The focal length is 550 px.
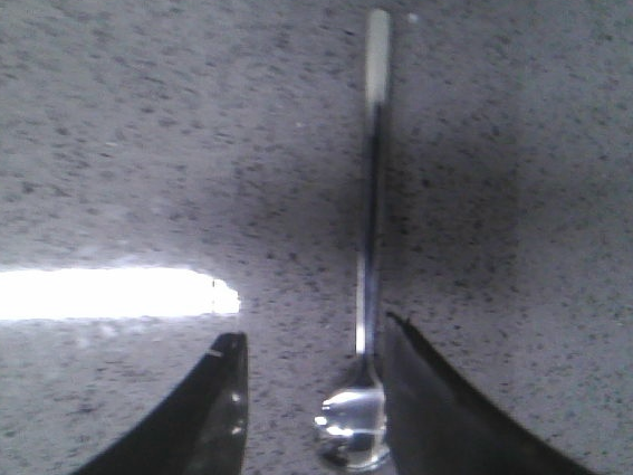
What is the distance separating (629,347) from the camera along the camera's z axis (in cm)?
23.4

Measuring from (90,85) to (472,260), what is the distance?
16.2 cm

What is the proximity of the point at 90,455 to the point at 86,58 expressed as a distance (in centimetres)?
15.3

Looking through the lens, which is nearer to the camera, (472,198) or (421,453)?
(421,453)

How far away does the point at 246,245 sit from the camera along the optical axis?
0.705 feet

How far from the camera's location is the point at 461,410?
0.267 feet

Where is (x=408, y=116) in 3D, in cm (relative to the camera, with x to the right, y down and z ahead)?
(3.6, -4.7, 21.4)

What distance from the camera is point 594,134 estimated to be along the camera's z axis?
221mm

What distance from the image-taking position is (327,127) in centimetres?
21.2

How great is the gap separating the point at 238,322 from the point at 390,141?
0.093 meters

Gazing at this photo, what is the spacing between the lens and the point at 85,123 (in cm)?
20.4

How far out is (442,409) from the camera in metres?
0.082

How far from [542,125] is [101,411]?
8.14 inches

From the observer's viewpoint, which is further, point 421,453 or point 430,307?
point 430,307

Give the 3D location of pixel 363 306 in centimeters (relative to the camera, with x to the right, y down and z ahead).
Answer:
(1.9, 2.8, 22.2)

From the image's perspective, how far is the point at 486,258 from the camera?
22.4cm

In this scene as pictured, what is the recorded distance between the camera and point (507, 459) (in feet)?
0.227

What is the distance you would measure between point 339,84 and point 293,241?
0.209ft

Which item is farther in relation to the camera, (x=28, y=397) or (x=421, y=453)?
(x=28, y=397)

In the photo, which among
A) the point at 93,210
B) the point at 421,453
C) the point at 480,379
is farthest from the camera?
the point at 480,379

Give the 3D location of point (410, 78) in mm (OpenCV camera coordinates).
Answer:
(36, -61, 212)

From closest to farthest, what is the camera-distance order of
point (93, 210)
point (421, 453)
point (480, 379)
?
point (421, 453) < point (93, 210) < point (480, 379)

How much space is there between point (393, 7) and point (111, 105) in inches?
4.44
